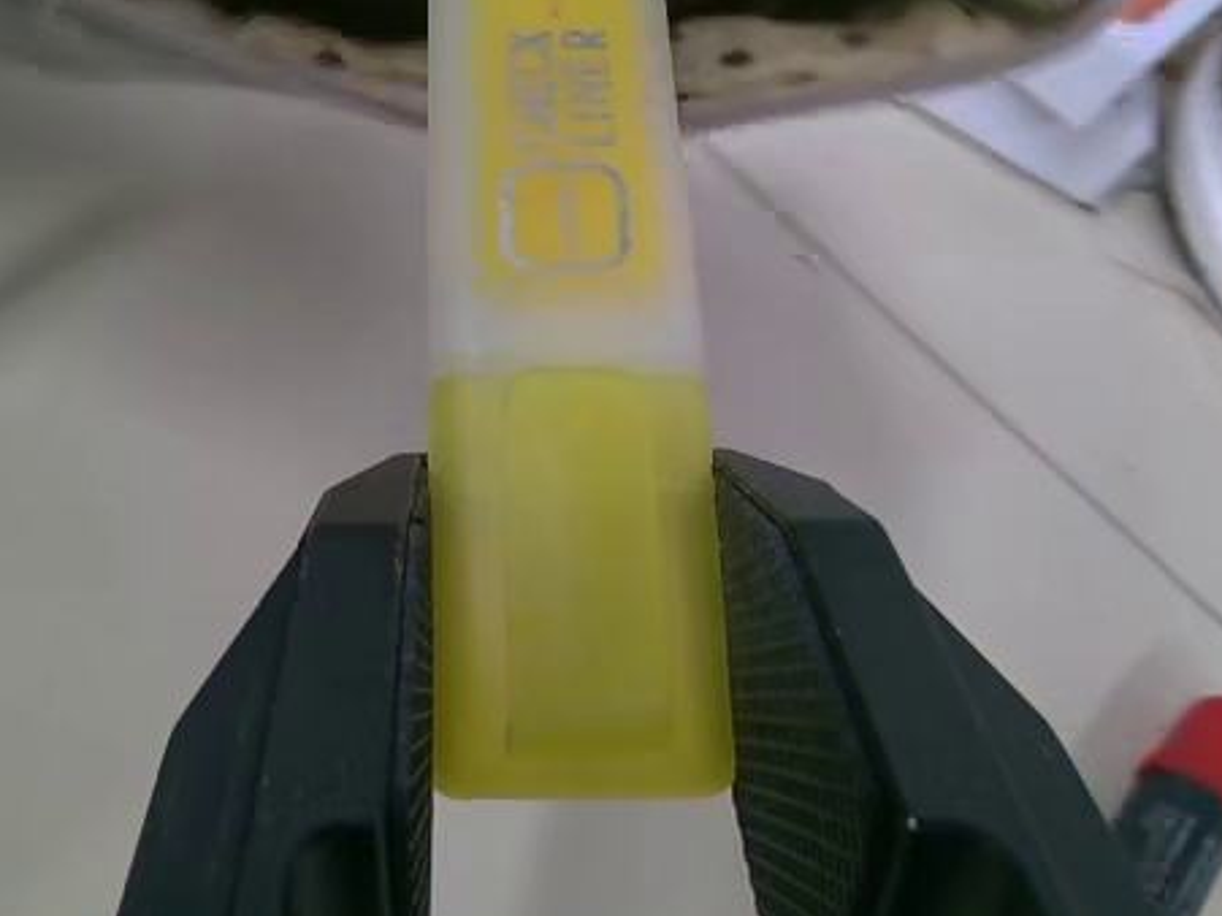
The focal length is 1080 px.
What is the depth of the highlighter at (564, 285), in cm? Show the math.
True span ≈ 2.4 cm
Opposite edges: (429, 289), (694, 283)
Span in pixels = sqrt((694 - 429)^2 + (289 - 283)^2) = 265 px
Distance from the camera = focal length * true span / span in pixels = 1080 * 2.4 / 265 = 9.8 cm
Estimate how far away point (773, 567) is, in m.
0.076
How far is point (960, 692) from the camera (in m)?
0.064
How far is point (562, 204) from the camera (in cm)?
10.0
